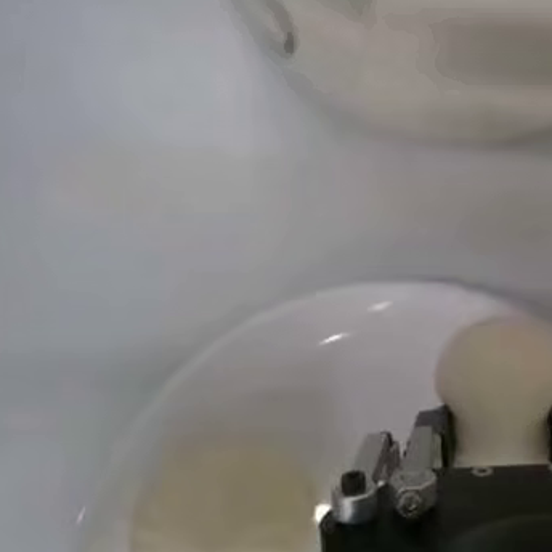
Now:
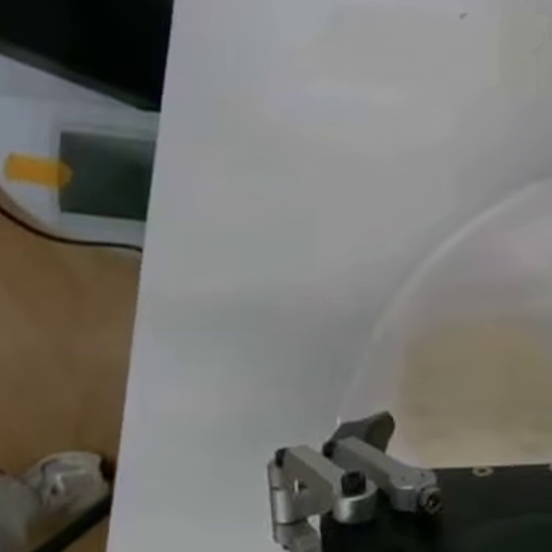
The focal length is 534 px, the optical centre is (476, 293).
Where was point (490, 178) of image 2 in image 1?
[234, 295]
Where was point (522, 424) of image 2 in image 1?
[269, 532]
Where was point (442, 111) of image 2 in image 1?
[185, 232]
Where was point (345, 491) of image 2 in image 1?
on the gripper
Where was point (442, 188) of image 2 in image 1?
[185, 306]
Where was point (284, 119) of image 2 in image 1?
[12, 244]
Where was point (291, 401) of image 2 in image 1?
[12, 540]
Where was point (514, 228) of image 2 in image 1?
[253, 343]
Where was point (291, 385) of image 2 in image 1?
[13, 522]
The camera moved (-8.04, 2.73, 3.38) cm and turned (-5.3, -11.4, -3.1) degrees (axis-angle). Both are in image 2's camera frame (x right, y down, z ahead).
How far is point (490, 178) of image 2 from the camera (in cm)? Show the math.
Same point in image 1: (234, 295)
Lens distortion: small
Without the rotation = (234, 295) rotated by (5.3, 11.4, 3.1) degrees = (354, 237)
Parallax in x = 354 - 490 = -136 px
Pixels from centre = 354 - 476 = -122 px
Depth = (focal length * move right - pixels from centre * move ahead) / parallax = (534 * (-8.04) - (-122) * 3.38) / (-136) = (-4293.36 - (-412.36)) / (-136) = -3881 / (-136) = 28.5 cm
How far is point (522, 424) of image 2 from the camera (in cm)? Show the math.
Same point in image 1: (269, 532)
Lens distortion: small
Without the rotation = (269, 532) rotated by (5.3, 11.4, 3.1) degrees = (379, 456)
Parallax in x = 379 - 522 = -143 px
Pixels from centre = 379 - 476 = -97 px
Depth = (focal length * move right - pixels from centre * move ahead) / parallax = (534 * (-8.04) - (-97) * 3.38) / (-143) = (-4293.36 - (-327.86)) / (-143) = -3965.5 / (-143) = 27.7 cm
